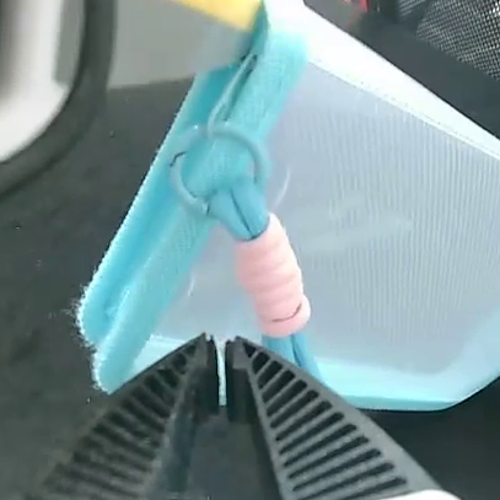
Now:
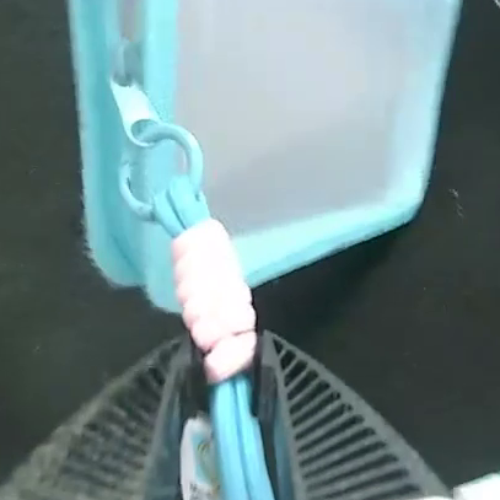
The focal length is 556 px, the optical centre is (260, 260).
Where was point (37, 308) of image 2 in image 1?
out of view
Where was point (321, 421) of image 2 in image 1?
on the gripper
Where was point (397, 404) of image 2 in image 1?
out of view
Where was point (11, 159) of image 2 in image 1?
hidden
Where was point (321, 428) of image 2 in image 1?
on the gripper
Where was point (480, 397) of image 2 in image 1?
out of view
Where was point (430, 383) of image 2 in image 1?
out of view
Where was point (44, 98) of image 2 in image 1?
hidden
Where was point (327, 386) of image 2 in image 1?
on the gripper
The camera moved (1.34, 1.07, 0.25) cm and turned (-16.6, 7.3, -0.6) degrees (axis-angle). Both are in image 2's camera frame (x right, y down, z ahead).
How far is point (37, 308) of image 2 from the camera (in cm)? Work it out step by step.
In image 1: out of view, so can't triangulate
Estimated depth ≈ 26.0 cm
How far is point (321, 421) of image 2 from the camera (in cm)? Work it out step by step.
In image 1: it moves with the camera, so can't triangulate
Estimated depth ≈ 9.7 cm
